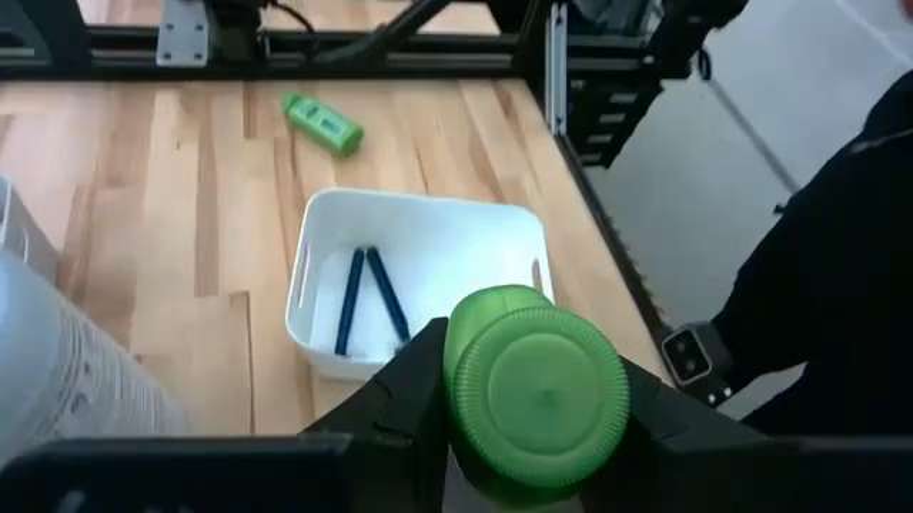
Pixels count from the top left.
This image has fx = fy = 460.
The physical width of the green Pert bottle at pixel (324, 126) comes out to 3.9 cm.
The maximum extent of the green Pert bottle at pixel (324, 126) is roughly 9.9 cm.
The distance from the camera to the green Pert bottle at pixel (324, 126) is 48.9 cm.
